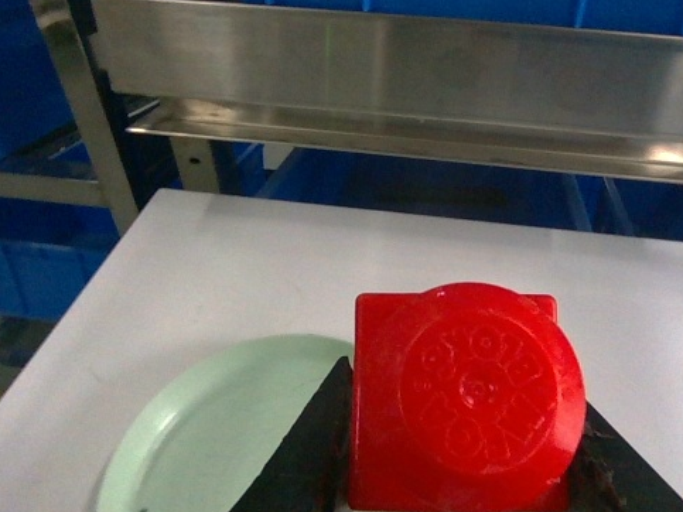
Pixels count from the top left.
Judging from the image, how far is the red block at [465, 393] from the green plate at [200, 466] in m?
0.289 m
Which object, the green plate at [200, 466] or the white table at [284, 266], has more distance to the camera?
The white table
Can you tell how far the red block at [465, 393] is from the camera in m?
0.073 m
Pick the nearer of pixel [489, 89] and pixel [564, 384].
Pixel [564, 384]
Tell me the distance from the camera to pixel [211, 379]. I need it in m.
0.360 m
How far does the camera sit from pixel [652, 488] in m?
0.066 m
How much larger is the depth of pixel [60, 492] than that of pixel [552, 318] in m?
0.245 m
